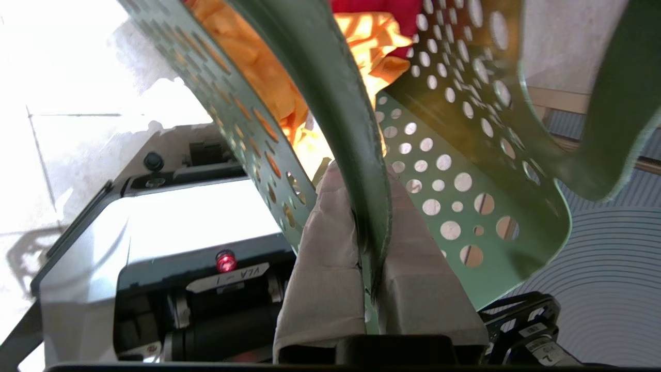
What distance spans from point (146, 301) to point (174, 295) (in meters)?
0.036

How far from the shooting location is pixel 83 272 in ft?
1.357

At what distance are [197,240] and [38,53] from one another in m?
0.397

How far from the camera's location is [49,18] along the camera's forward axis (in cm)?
51.4

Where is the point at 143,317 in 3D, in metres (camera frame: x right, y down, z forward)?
(-0.257, 0.178, 0.459)

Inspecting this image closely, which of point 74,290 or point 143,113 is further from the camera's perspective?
point 143,113

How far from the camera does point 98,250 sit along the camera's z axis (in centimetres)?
41.0

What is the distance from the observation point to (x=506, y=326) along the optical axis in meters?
0.445

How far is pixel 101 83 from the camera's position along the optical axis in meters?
0.567

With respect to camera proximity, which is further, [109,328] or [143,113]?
[143,113]

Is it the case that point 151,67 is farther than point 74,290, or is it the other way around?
point 151,67

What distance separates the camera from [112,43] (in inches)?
21.92

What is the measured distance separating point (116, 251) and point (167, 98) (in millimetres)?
319

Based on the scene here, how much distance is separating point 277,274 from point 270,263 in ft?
0.079

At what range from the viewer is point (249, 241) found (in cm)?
49.4

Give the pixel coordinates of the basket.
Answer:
(465,155)

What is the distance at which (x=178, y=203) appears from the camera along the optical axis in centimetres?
43.1

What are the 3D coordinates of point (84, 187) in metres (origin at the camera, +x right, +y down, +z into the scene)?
(-0.455, -0.002, 0.617)
